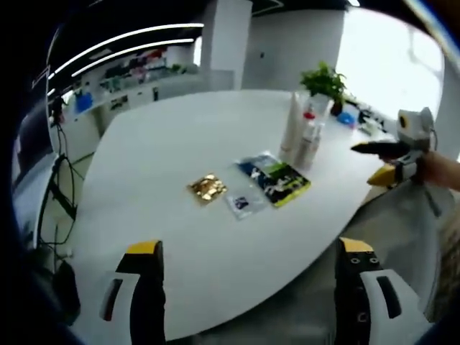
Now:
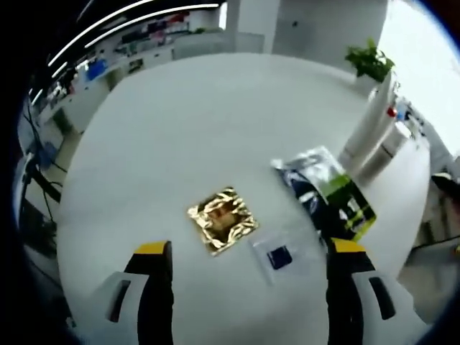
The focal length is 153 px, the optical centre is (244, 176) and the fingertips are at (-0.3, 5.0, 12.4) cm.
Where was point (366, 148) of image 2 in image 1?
[294, 143]
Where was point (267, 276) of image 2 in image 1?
[235, 212]
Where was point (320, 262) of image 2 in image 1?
[267, 205]
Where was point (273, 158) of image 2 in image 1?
[235, 158]
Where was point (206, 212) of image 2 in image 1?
[198, 186]
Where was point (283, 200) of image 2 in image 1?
[243, 179]
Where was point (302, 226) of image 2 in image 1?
[255, 189]
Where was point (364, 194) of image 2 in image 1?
[300, 172]
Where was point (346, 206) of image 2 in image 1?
[284, 178]
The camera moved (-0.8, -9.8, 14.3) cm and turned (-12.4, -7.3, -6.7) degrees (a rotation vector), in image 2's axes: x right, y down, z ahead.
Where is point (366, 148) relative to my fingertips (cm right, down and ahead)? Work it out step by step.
Same point in image 1: (294, 143)
Lens distortion: too large to triangulate
Depth ~ 17.8 cm
Right of the camera ~ 18.7 cm
Down from the camera ~ -4.4 cm
Offset = (right, down, depth) - fingertips = (18.7, -4.4, 17.8) - (-0.3, 5.0, 12.4) = (19.0, -9.4, 5.4) cm
Would closing now pinch that exact spot? no
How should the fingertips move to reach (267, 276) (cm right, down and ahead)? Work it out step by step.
Same point in image 1: (235, 212)
Lens distortion: too large to triangulate
Depth ~ 13.3 cm
Right of the camera ~ 2.3 cm
Down from the camera ~ 10.3 cm
Offset = (right, down, depth) - fingertips = (2.3, 10.3, 13.3) - (-0.3, 5.0, 12.4) = (2.6, 5.3, 0.9) cm
Would closing now pinch that exact spot? no
